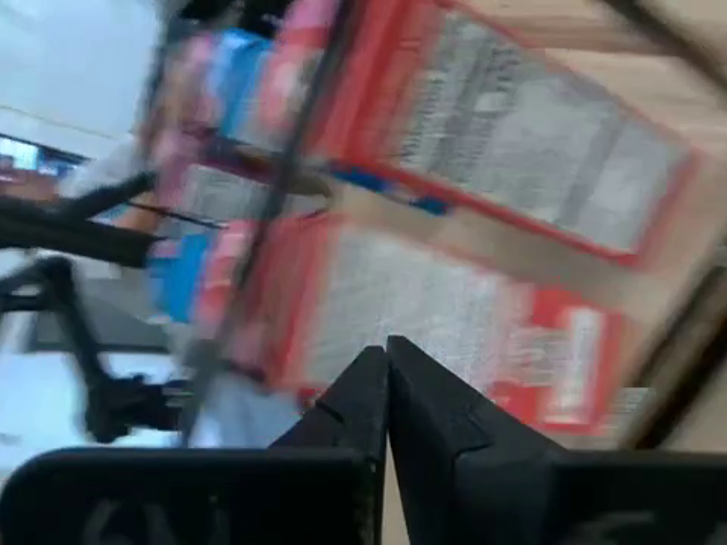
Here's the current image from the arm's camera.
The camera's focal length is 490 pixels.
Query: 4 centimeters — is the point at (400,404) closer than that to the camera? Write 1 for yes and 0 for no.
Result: 0
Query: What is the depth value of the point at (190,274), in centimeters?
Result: 23.1 centimeters from the camera.
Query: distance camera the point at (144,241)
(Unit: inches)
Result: That's 22.3 inches.
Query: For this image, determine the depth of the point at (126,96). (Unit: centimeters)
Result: It's about 271.1 centimeters away.
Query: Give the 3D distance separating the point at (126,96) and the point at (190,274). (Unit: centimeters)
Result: Roughly 296.2 centimeters.
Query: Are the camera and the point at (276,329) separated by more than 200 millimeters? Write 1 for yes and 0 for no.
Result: 0
